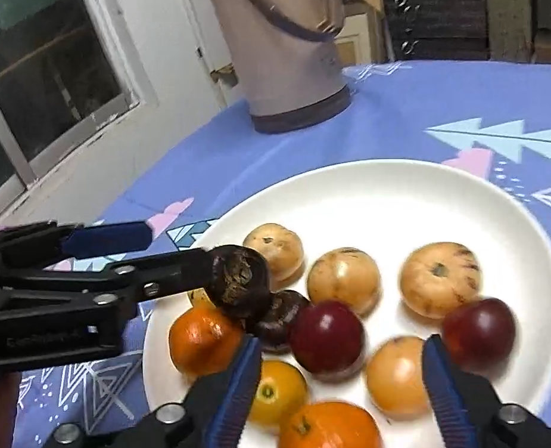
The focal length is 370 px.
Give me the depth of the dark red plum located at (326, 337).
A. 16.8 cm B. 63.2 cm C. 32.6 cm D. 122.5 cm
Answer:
A
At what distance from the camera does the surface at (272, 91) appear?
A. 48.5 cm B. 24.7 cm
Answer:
A
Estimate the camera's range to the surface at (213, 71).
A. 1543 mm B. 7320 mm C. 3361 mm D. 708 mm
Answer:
A
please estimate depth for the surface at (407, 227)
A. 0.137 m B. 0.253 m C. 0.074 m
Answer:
B
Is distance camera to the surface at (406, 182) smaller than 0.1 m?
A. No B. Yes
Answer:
A
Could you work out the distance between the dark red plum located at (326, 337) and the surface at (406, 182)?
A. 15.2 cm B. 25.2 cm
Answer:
A
